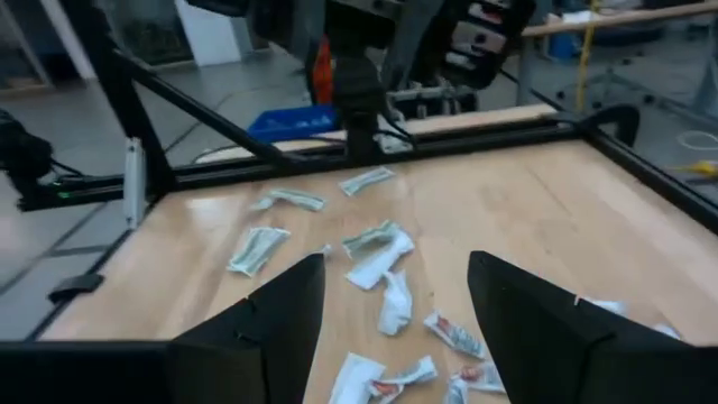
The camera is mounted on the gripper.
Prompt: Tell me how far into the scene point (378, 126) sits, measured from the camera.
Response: ~24.9 in

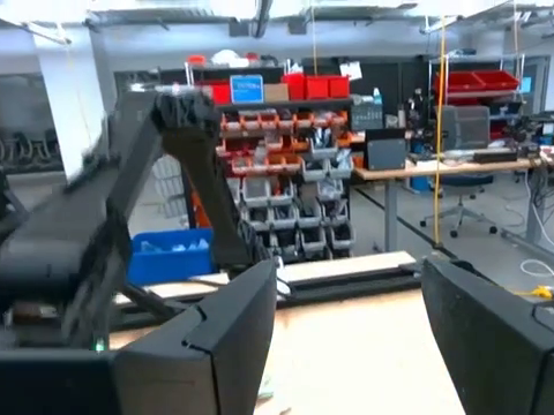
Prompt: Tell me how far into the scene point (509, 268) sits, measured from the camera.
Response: ~99.9 in

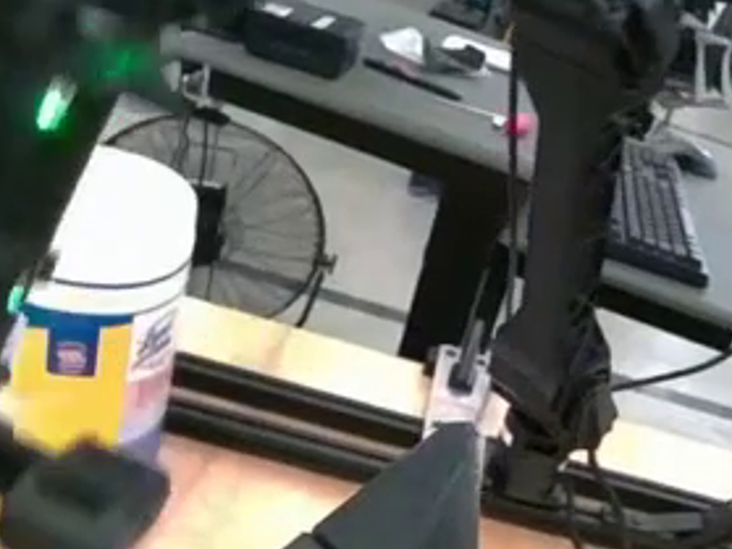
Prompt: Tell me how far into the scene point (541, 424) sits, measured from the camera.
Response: ~23.5 in

